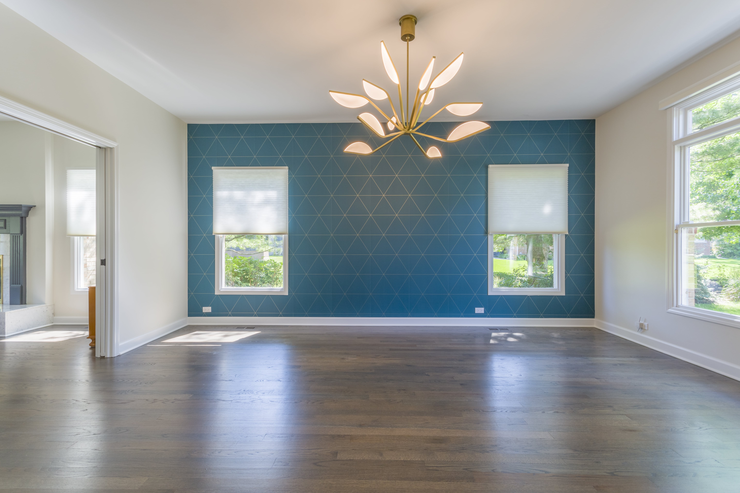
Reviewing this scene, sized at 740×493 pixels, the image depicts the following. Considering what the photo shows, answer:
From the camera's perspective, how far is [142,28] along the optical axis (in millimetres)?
2637

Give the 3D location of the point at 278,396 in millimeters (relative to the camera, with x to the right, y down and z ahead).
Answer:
(-705, 1153, 2498)

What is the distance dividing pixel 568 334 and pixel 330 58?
434 centimetres

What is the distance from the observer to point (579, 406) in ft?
7.73

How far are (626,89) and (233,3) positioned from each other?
4191 mm

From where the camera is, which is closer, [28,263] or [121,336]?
[121,336]

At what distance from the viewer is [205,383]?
2740 millimetres

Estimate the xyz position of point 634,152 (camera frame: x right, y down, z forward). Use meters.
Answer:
(3.22, -1.14, 3.95)

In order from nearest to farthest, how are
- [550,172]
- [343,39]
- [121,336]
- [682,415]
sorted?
1. [682,415]
2. [343,39]
3. [121,336]
4. [550,172]

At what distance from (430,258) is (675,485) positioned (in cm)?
334

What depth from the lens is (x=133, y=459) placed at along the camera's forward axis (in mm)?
1784

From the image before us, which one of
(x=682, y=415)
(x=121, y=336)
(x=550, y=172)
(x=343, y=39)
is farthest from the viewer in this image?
(x=550, y=172)

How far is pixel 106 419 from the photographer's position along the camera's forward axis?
2.18 metres

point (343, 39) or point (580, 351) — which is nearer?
point (343, 39)

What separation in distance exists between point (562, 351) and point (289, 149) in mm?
4345

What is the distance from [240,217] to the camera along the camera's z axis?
15.6 feet

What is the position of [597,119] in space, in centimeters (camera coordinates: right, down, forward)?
(322, -180, 461)

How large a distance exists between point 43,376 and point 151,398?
128 cm

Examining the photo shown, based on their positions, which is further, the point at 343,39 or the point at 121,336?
the point at 121,336

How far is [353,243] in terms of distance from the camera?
475 centimetres

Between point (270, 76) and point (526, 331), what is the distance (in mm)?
4420

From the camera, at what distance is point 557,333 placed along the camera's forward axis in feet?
14.1

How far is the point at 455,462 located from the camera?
1.75 m
